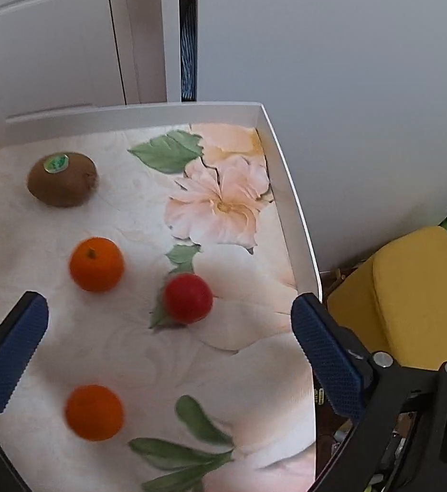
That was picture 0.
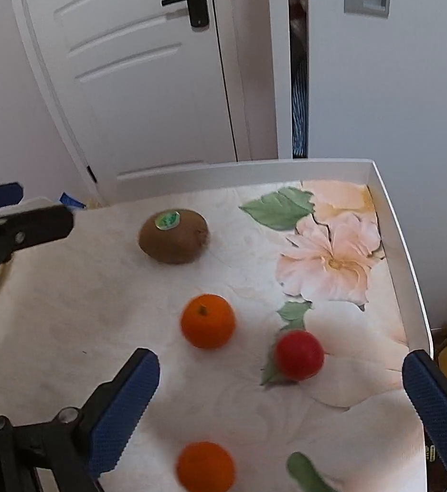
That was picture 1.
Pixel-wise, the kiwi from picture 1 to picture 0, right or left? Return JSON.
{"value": "left"}
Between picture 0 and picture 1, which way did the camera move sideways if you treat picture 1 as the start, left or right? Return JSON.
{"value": "right"}
